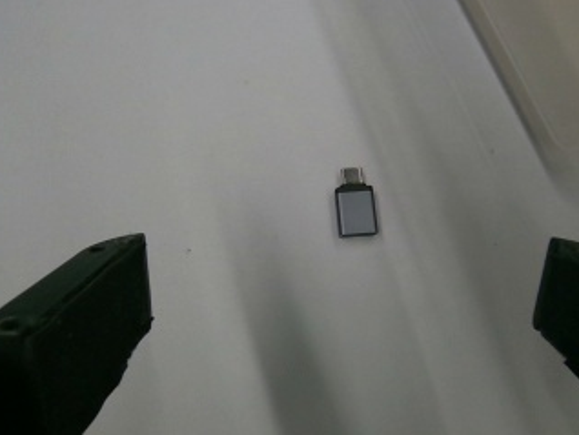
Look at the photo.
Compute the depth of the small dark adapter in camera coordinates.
15.0cm.
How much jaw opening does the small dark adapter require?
1.4cm.
